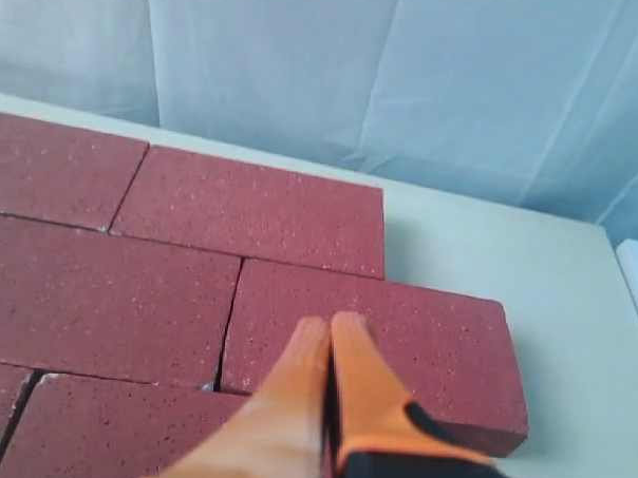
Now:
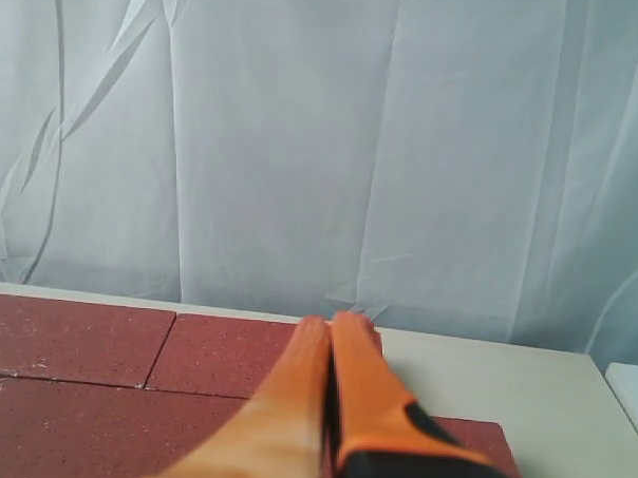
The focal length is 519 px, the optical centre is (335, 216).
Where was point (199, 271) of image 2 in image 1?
[178, 92]
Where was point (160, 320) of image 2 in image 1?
[129, 150]
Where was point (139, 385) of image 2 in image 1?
[103, 228]
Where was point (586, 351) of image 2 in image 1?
[600, 220]
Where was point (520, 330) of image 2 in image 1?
[535, 193]
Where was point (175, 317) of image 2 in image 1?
[148, 148]
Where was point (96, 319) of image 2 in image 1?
[52, 142]
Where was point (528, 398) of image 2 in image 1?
[532, 270]
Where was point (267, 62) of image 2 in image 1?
out of view
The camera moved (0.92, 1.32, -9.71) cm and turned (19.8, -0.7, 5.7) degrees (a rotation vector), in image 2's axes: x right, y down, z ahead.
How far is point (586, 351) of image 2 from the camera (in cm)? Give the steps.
In image 1: (600, 220)
Lens distortion: small
Without the rotation = (600, 220) rotated by (-19.8, 0.7, -5.7) degrees = (632, 378)
Shift in x = 632 - 586 = 46 px
Pixels from centre = 632 - 335 = 297 px
Depth = (focal length * move right - pixels from centre * move ahead) / shift = (519 * 0.92 - 297 * (-9.71)) / 46 = (477.48 - (-2883.87)) / 46 = 3361.35 / 46 = 73.1 cm
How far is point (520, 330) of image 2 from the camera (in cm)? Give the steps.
In image 1: (535, 193)
Lens distortion: small
Without the rotation = (535, 193) rotated by (-19.8, 0.7, -5.7) degrees = (556, 356)
Shift in x = 556 - 520 = 36 px
Pixels from centre = 556 - 335 = 221 px
Depth = (focal length * move right - pixels from centre * move ahead) / shift = (519 * 0.92 - 221 * (-9.71)) / 36 = (477.48 - (-2145.91)) / 36 = 2623.39 / 36 = 72.9 cm
